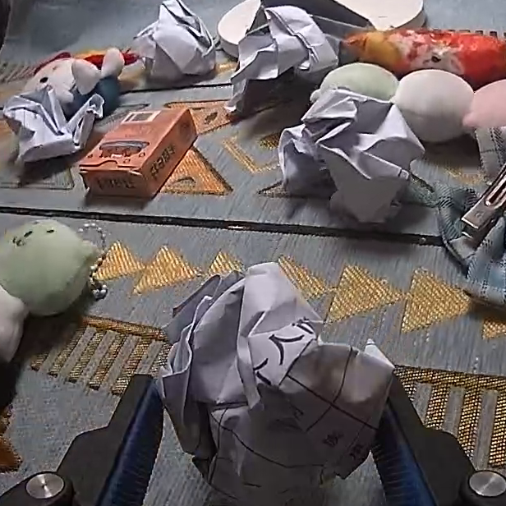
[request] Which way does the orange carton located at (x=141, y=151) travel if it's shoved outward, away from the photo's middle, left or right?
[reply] left
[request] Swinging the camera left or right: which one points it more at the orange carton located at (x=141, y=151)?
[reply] left
